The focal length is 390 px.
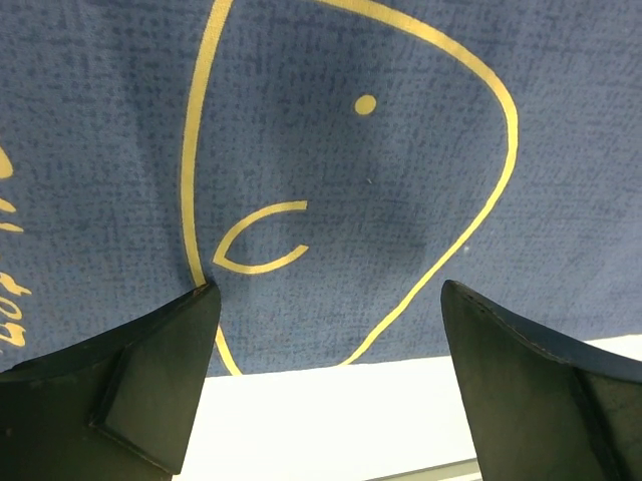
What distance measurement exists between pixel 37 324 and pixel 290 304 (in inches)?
3.48

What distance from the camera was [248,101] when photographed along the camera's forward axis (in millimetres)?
105

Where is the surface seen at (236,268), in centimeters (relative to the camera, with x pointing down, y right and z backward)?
(0.9, -3.2, -13.8)

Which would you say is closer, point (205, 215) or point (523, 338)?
point (523, 338)

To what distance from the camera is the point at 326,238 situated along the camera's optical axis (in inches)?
5.49

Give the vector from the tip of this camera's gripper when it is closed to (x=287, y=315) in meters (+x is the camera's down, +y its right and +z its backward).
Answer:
(0.011, -0.017, -0.009)

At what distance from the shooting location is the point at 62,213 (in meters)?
0.112

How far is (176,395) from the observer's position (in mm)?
109

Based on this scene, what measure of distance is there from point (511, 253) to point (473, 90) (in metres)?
0.078

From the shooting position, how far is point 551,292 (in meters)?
0.189

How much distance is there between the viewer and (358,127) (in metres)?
0.116

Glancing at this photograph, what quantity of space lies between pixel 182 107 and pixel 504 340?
0.100m

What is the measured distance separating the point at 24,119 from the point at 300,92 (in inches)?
2.73

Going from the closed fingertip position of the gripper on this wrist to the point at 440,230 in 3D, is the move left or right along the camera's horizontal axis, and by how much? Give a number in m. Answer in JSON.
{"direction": "right", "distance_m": 0.043}

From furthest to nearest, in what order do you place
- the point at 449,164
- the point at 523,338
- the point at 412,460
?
the point at 412,460
the point at 449,164
the point at 523,338

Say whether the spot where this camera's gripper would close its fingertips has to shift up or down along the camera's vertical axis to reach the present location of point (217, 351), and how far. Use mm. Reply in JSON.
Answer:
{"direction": "down", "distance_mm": 27}

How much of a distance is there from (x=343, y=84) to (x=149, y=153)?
0.057 metres

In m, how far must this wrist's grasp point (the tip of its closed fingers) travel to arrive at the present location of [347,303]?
0.016

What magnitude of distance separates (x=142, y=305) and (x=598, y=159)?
0.175 metres

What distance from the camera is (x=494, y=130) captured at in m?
0.127

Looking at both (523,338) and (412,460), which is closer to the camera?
(523,338)

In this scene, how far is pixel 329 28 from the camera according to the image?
3.87 inches

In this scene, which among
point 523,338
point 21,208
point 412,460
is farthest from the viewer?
point 412,460

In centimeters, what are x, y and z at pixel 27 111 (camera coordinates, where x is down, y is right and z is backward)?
(-3.2, -7.3, -9.5)

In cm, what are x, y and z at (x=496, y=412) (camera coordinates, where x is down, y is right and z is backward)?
(4.4, 4.4, -10.0)

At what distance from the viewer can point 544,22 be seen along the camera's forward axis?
0.109 meters

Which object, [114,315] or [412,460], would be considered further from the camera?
[412,460]
